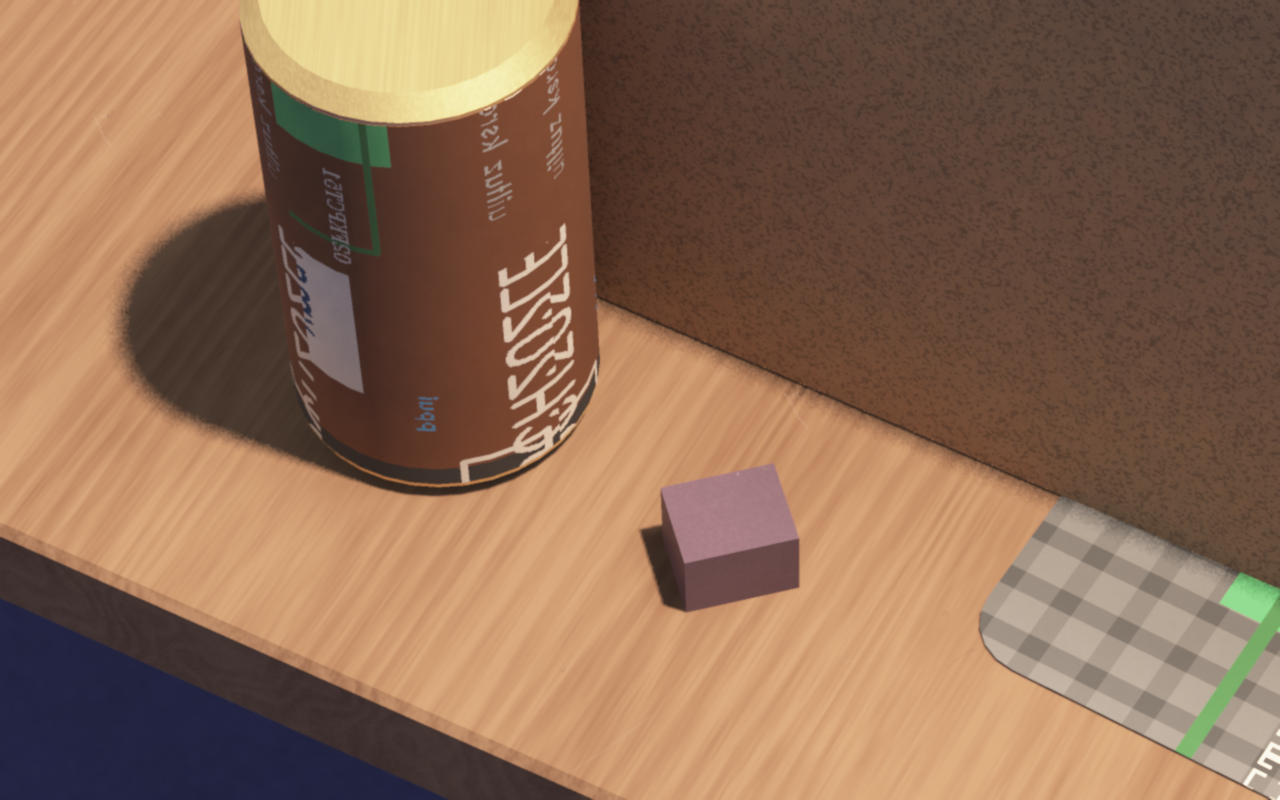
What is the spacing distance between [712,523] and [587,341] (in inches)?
1.99

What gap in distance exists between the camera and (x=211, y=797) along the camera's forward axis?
1.632 m

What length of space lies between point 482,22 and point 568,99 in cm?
2.6

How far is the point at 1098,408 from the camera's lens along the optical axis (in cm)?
86.6

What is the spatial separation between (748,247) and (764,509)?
0.057 m

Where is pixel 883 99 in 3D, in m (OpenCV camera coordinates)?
(0.047, -0.059, 0.831)

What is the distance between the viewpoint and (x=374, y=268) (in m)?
0.843

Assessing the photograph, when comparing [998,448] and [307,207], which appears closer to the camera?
[307,207]

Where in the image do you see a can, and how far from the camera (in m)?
(429, 226), 0.831 m

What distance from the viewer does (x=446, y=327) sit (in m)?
0.856

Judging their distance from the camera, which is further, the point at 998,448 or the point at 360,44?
the point at 998,448

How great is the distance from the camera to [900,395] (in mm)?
899

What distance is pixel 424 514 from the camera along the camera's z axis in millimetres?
897

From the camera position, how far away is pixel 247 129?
0.967 m

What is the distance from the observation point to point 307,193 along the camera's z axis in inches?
32.87

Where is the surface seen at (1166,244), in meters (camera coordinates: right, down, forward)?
(0.101, -0.030, 0.817)

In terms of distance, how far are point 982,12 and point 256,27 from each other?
140 mm

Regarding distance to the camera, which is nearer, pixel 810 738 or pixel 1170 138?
pixel 1170 138
